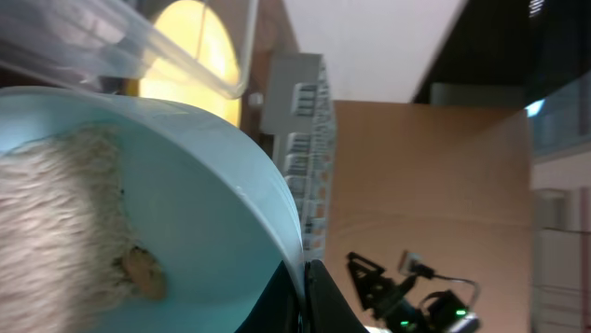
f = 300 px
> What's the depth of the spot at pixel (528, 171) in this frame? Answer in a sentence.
I'd estimate 1.071 m.
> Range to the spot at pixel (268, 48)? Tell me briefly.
Estimated at 0.565 m.
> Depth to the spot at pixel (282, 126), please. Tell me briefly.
0.556 m or so.
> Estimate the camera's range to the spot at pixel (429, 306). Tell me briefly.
0.517 m.
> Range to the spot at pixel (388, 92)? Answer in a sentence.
I'd say 1.089 m.
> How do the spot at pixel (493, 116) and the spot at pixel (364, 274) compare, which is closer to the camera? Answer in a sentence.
The spot at pixel (364, 274) is closest.
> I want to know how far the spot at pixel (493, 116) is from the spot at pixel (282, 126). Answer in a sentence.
The distance is about 0.954 m.
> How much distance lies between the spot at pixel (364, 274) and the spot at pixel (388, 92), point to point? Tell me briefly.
About 0.759 m.
